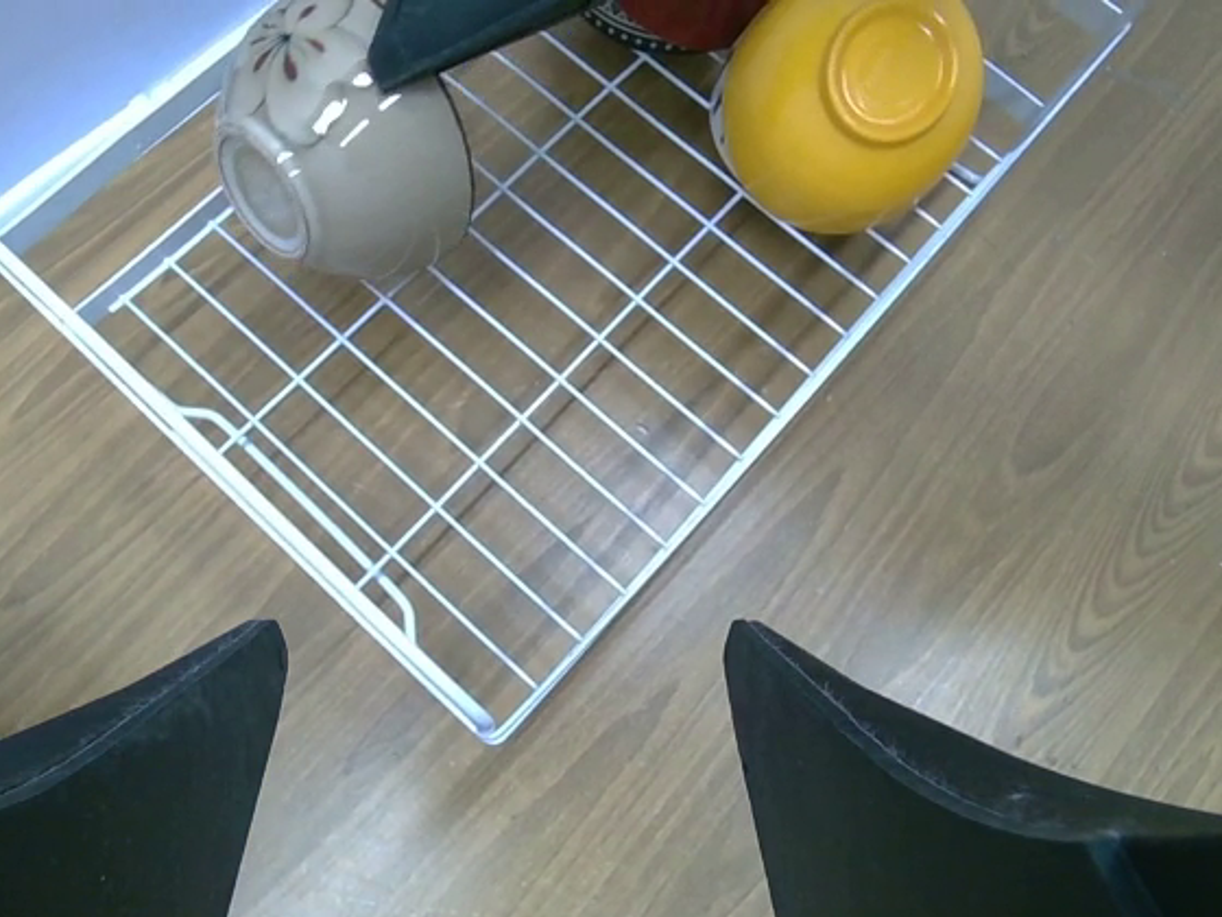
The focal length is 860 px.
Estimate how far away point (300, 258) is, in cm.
32.3
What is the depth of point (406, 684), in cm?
38.5
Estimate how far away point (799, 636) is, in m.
0.40
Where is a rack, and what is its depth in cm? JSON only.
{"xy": [481, 442], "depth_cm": 41.6}
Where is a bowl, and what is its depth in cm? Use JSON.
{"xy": [845, 103], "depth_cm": 33.5}
